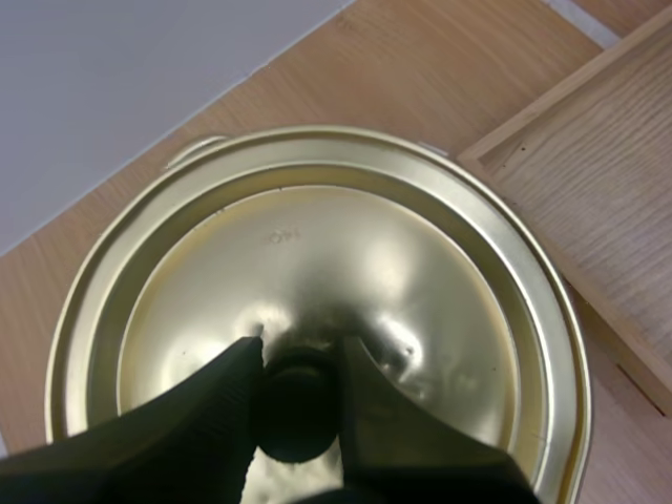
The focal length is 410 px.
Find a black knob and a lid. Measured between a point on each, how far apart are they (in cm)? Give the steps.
Black knob: pixel (296, 408), depth ≈ 10.9 cm
Lid: pixel (357, 252), depth ≈ 13.9 cm
Offset across the image ≈ 4.5 cm
Depth offset = 13.9 - 10.9 = 3.0 cm
Distance = sqrt(offset across the image^2 + depth offset^2) = sqrt(4.5^2 + 3.0^2) = 5.4 cm
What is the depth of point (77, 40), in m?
0.309
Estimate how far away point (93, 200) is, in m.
0.282
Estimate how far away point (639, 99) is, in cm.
22.7
